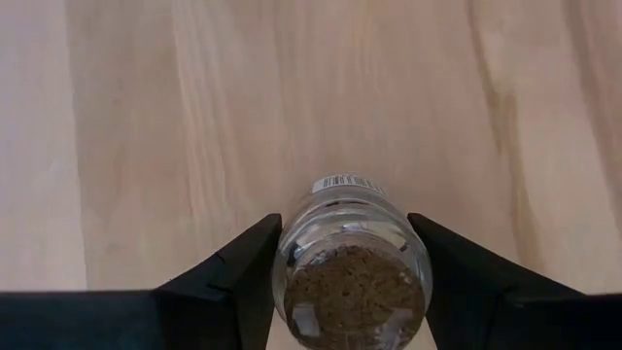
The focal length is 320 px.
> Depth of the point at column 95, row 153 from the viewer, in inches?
About 5.4in from the camera.
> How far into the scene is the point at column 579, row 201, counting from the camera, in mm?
About 138mm from the camera.
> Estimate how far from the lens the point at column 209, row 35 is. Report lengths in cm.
The point at column 209, row 35 sits about 14.5cm away.
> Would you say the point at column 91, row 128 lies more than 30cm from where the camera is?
No
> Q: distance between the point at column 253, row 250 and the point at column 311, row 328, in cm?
Roughly 2.3cm in a straight line.
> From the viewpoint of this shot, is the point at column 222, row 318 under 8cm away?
Yes
